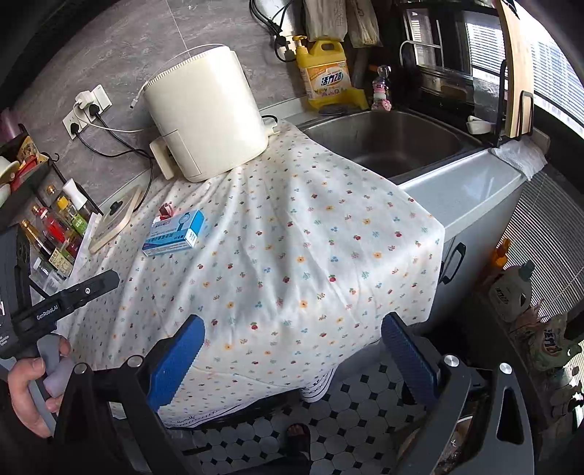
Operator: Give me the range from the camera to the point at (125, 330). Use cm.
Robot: 24.2 cm
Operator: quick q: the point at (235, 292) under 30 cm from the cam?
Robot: yes
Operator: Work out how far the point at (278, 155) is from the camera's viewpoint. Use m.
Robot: 0.388 m
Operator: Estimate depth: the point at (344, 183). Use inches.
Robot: 11.5 in
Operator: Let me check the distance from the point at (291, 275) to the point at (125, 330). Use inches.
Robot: 10.1 in
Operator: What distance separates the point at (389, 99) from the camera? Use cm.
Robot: 46.8 cm
